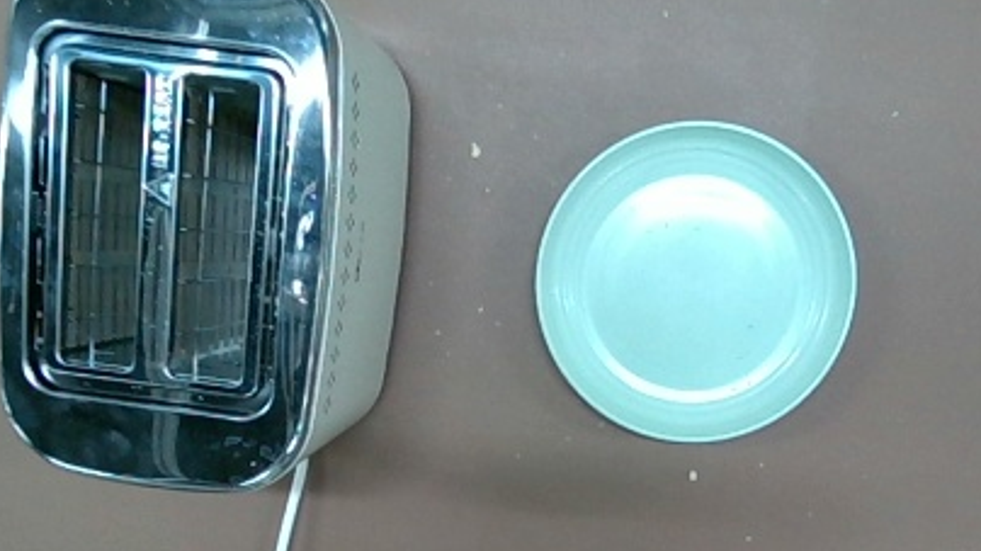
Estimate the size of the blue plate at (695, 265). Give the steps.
Physical size ≈ 19.8 cm
Edge pixels: (696, 122), (696, 440)
Size in the image = 440 − 122 = 318 px
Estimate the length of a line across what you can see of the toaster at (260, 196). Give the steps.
Physical size ≈ 20.8 cm
Edge pixels: (2, 179), (404, 206)
Size in the image = √((404 − 2)² + (206 − 179)²) = 403 px
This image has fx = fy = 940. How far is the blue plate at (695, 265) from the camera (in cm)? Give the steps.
Distance from the camera = focal length × physical size ÷ size in the image = 940 × 19.8 ÷ 318 = 58.5 cm
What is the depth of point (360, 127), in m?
0.460
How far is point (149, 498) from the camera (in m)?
0.639
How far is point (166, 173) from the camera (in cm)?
41.9
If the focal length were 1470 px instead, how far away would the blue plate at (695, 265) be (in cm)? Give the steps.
Distance from the camera = focal length × physical size ÷ size in the image = 1470 × 19.8 ÷ 318 = 91.5 cm
